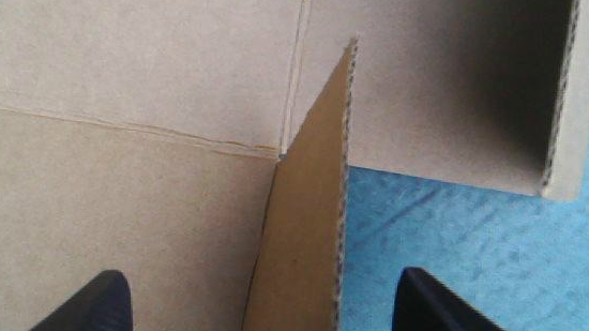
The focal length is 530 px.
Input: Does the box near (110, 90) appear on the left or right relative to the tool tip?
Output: Left
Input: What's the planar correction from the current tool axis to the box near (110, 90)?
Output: 58 millimetres to the left, 27 millimetres up
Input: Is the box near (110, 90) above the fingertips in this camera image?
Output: Yes
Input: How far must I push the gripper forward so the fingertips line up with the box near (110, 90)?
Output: 107 millimetres
